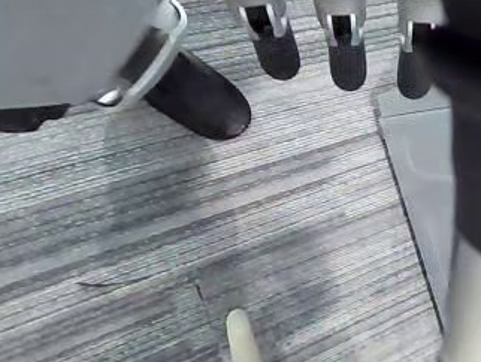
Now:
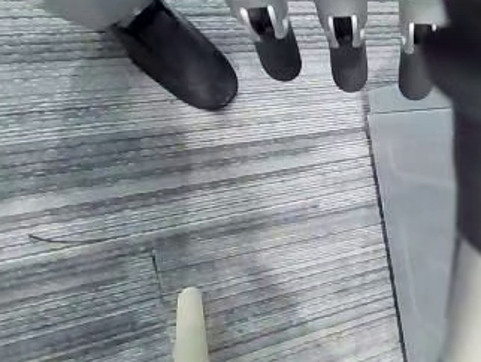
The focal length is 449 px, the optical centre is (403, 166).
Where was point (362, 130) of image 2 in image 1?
[375, 135]
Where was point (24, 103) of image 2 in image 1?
[55, 159]
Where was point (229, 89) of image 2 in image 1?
[243, 117]
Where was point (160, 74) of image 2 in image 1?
[176, 111]
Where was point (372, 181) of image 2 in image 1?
[392, 182]
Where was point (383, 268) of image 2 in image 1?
[414, 264]
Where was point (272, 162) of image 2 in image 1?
[294, 178]
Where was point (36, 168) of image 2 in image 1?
[75, 219]
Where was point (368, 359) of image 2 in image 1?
[412, 353]
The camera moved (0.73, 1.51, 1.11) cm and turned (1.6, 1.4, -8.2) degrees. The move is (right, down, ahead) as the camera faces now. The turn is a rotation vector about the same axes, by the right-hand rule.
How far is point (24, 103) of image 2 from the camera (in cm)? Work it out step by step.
Same point in image 1: (55, 159)
Lens distortion: small
With the camera's turn undone = (55, 159) rotated by (-1.6, -1.4, 8.2) degrees = (41, 120)
Shift in x = 41 - 24 = 17 px
Pixels from centre = 41 - 403 = -362 px
Depth = (focal length · move right - pixels from centre · move ahead) / shift = (449 · 0.73 - (-362) · 1.11) / 17 = (327.77 - (-401.82)) / 17 = 729.59 / 17 = 42.9 cm
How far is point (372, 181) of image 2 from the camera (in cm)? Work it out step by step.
Same point in image 1: (392, 182)
Lens distortion: small
With the camera's turn undone = (392, 182) rotated by (-1.6, -1.4, 8.2) degrees = (378, 192)
Shift in y = 192 - 181 = 11 px
Pixels from centre = 192 - 166 = 26 px
Depth = (focal length · move down - pixels from centre · move ahead) / shift = (449 · 1.51 - 26 · 1.11) / 11 = (677.99 - 28.86) / 11 = 649.13 / 11 = 59.0 cm
